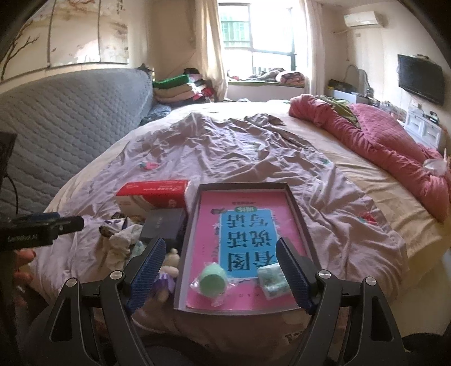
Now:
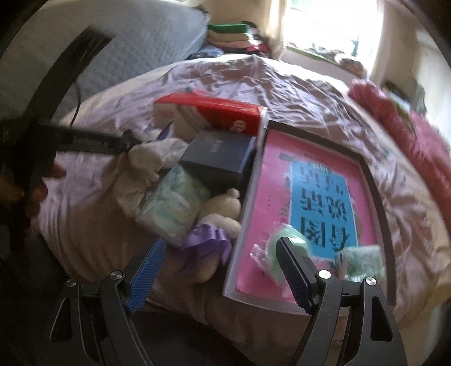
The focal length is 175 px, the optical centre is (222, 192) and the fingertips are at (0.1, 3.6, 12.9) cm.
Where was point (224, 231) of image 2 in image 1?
[168, 274]
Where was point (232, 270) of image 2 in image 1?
[181, 295]
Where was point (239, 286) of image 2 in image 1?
[188, 304]
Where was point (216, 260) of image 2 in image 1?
[166, 291]
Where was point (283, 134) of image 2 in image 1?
[214, 191]
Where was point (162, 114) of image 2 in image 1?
[123, 203]
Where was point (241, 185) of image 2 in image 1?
[178, 245]
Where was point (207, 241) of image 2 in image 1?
[157, 281]
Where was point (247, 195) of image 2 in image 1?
[183, 250]
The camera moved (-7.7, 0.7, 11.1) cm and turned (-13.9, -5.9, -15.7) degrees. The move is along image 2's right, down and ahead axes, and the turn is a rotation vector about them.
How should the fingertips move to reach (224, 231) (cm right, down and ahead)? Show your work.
In image 1: (168, 274)
Lens distortion: too large to triangulate
Estimated depth ≈ 13.6 cm
Right of the camera = (x − centre x) × depth ÷ focal length = (224 − 222) × 13.6 ÷ 175 = 0.2 cm
Down from the camera = (y − centre y) × depth ÷ focal length = (231 − 192) × 13.6 ÷ 175 = 3.0 cm
From the fingertips = (right, down, depth) − fingertips = (0.2, 3.0, 13.6) − (0.1, 3.6, 12.9) = (0.1, -0.6, 0.7) cm
Would closing now pinch that exact spot? maybe
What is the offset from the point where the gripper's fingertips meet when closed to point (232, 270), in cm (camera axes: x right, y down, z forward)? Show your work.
In image 1: (181, 295)
Lens distortion: too large to triangulate
Estimated depth ≈ 14.1 cm
Right of the camera ≈ 0.9 cm
Down from the camera ≈ 6.8 cm
From the fingertips = (right, down, depth) − fingertips = (0.9, 6.8, 14.1) − (0.1, 3.6, 12.9) = (0.8, 3.2, 1.2) cm
Would closing now pinch that exact spot? no
